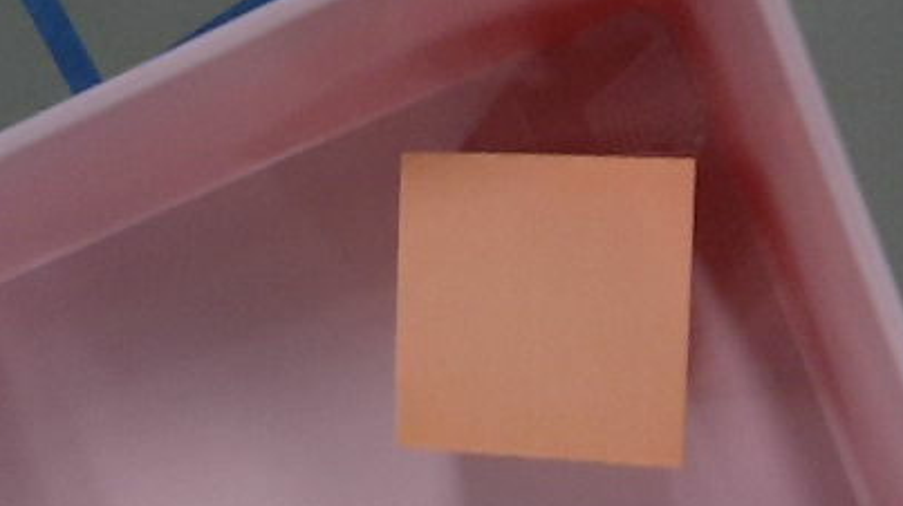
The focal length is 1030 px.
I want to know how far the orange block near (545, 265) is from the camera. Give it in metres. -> 0.237 metres
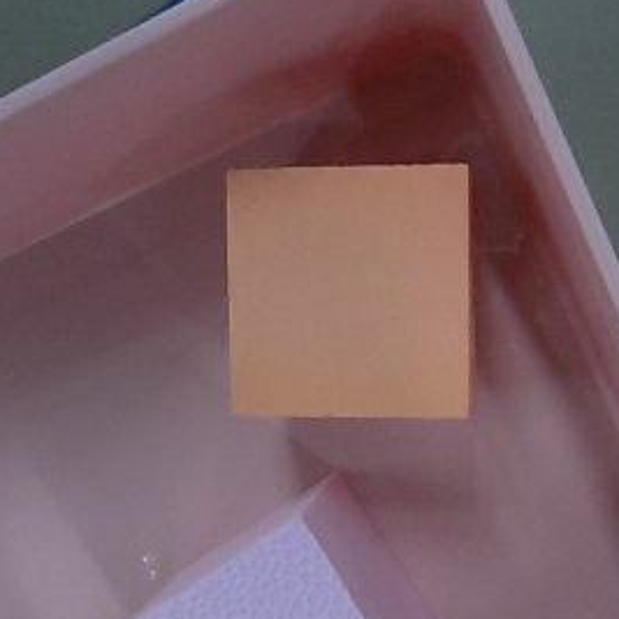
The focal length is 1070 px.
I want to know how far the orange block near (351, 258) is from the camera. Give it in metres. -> 0.270 metres
